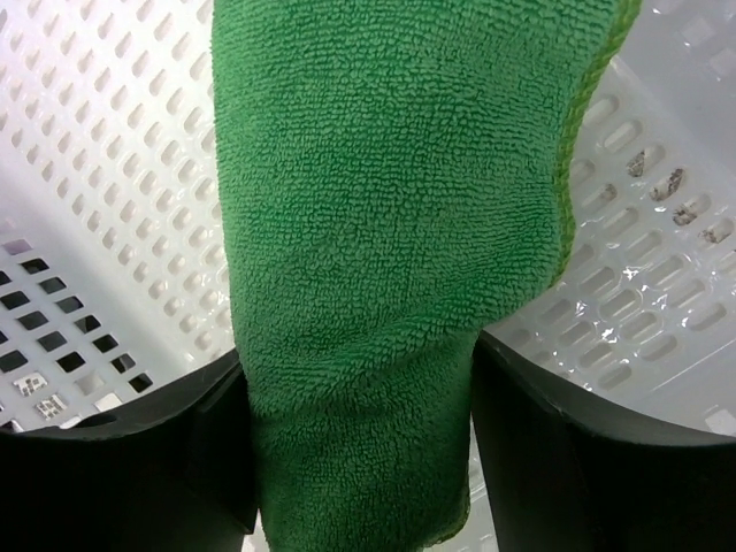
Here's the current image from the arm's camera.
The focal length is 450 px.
- Work out how far left or right the green towel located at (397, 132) is from the claw.
- Right 0.2 inches.
- The white lattice basket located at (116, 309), relative to the gripper: left side or right side?
A) right
B) left
- B
- How far forward until the jaws are level with the white lattice basket?
A) 15.1 inches
B) 7.4 inches
C) 3.7 inches
D) 1.8 inches
- D
